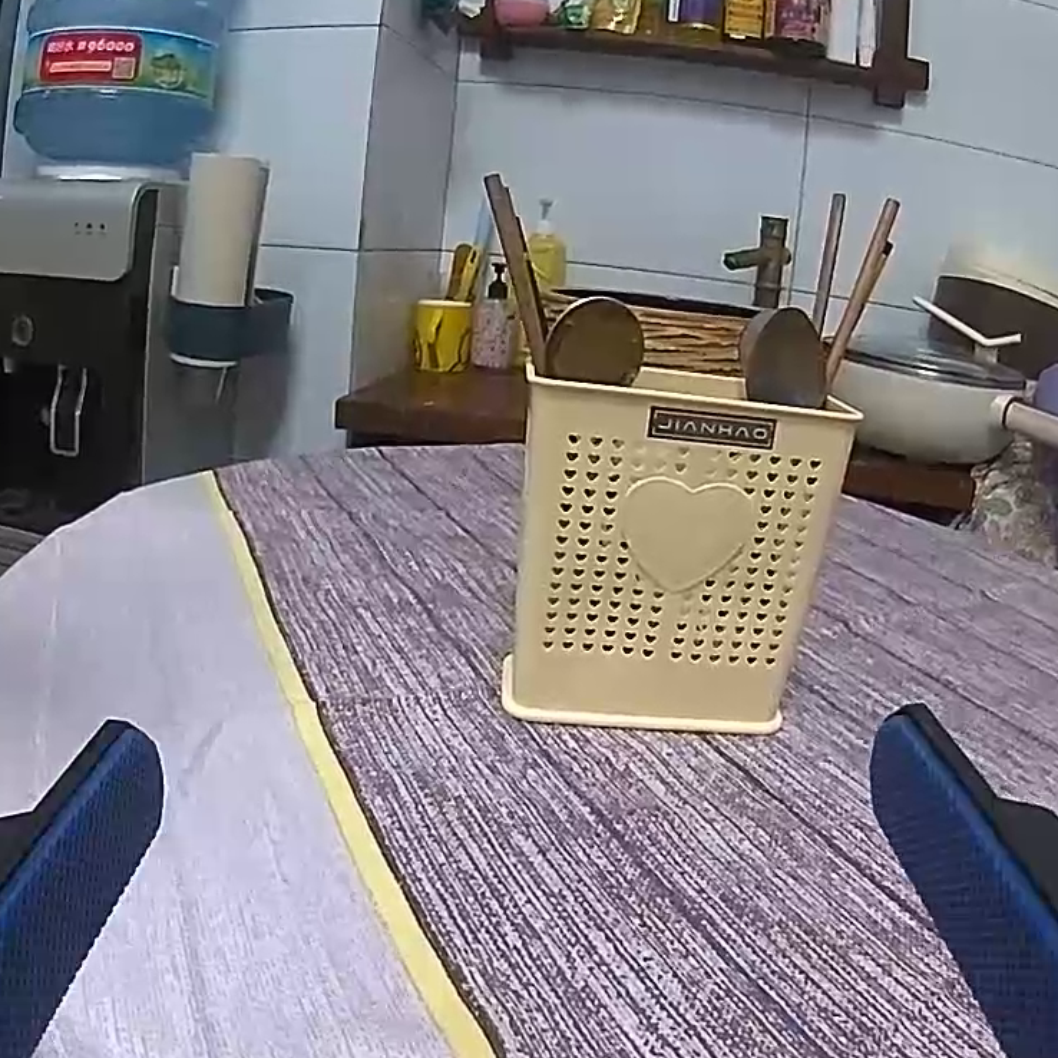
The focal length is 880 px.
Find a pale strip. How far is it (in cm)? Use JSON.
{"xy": [178, 630], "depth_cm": 41.7}
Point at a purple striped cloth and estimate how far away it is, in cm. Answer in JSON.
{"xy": [728, 869], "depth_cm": 28.6}
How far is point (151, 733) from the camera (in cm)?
32.9
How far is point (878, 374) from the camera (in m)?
0.961
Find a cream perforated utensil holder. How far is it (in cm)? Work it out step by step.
Location: (678, 582)
Endpoints: (521, 537), (819, 563)
Apparent span = sqrt((819 - 521)^2 + (563 - 537)^2) = 299 px
True span ≈ 12.9 cm
Depth = focal length * true span / apparent span = 880 * 12.9 / 299 = 38.0 cm
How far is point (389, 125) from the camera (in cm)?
110.3
